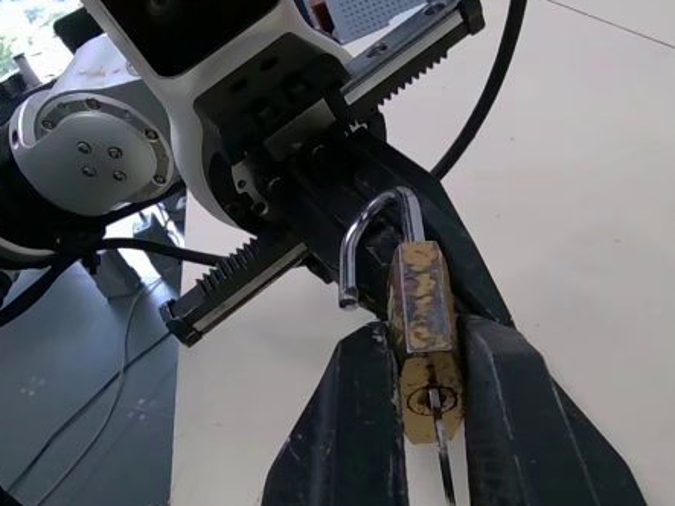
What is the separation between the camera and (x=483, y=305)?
11.2cm

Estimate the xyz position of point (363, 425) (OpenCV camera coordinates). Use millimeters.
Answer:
(3, 20, 68)

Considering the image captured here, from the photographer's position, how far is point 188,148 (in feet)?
0.547

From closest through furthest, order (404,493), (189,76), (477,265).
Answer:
(404,493)
(477,265)
(189,76)

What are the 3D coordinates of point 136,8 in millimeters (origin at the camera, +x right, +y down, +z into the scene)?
(-44, -54, 137)

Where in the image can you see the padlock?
[422, 329]

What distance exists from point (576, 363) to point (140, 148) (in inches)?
7.71

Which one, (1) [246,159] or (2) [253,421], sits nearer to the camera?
(1) [246,159]

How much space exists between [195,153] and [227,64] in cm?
2.6

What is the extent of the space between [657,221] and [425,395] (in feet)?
0.793

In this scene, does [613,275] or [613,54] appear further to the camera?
[613,54]

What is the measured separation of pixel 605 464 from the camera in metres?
0.063

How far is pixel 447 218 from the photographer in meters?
0.136

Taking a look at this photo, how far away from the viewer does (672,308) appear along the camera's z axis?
240 millimetres

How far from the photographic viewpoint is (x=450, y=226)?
13.4cm

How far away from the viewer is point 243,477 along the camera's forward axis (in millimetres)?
257

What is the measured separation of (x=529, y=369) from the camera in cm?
7.4
